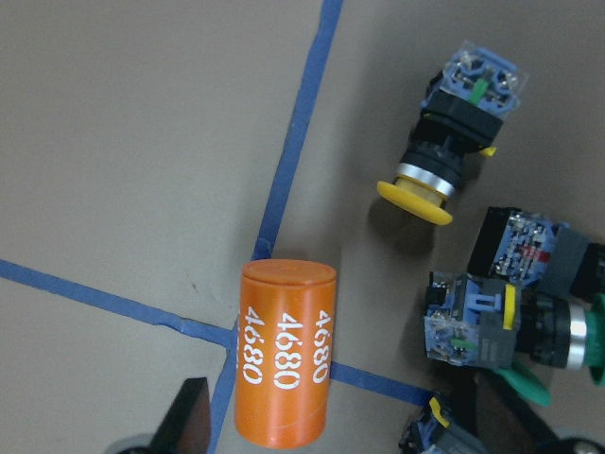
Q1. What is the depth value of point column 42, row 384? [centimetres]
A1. 25.4 cm

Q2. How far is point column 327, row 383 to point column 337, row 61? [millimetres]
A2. 163 mm

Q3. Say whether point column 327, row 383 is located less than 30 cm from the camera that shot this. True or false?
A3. True

